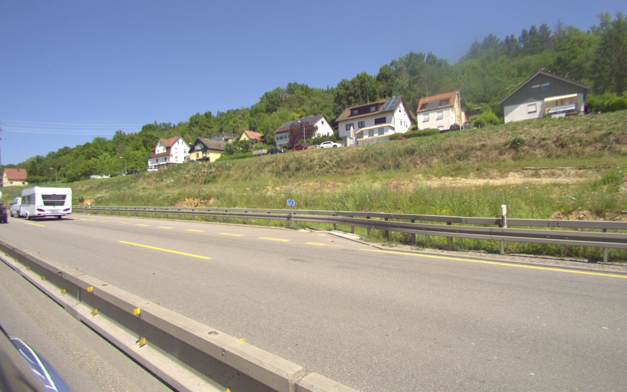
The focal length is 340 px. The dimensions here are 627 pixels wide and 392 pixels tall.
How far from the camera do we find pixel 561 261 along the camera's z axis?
291 inches

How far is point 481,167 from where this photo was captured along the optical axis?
34.5 m

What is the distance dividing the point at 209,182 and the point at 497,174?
44038 mm

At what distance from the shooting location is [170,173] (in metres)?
68.1

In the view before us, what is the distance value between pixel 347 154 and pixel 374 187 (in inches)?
1130

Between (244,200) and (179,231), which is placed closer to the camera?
(179,231)

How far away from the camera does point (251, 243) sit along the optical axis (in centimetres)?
1140

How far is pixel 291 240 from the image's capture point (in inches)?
492

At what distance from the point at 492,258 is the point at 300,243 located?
5862 millimetres

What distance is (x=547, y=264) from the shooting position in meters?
7.16

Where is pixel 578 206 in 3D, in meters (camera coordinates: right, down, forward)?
(9.98, 0.38, 12.90)

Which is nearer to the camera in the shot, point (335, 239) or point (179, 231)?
point (335, 239)

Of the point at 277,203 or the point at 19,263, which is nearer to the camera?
the point at 19,263

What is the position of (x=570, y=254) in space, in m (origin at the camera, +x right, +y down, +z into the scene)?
(5.79, 1.29, 7.72)

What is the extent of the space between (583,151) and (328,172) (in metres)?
27.5

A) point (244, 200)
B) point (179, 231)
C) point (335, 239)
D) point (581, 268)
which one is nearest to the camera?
point (581, 268)

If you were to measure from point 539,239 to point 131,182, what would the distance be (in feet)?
259

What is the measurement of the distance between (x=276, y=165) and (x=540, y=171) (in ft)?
116

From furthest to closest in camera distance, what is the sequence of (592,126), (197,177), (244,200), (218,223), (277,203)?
(197,177) → (592,126) → (244,200) → (277,203) → (218,223)

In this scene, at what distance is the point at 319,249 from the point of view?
10.0 meters

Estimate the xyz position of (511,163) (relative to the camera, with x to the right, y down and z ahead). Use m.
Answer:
(19.66, -3.09, 33.84)

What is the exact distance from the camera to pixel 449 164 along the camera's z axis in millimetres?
38295

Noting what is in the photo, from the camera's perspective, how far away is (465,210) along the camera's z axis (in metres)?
15.2
